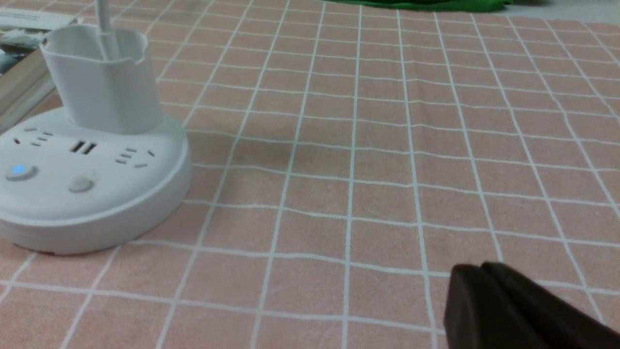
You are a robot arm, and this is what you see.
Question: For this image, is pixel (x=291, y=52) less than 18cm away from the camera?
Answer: No

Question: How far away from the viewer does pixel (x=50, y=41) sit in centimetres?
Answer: About 28.9cm from the camera.

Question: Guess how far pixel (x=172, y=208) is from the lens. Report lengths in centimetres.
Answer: Approximately 28.7cm.

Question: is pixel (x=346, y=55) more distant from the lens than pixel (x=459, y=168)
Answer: Yes

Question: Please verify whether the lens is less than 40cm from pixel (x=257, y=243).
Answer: Yes

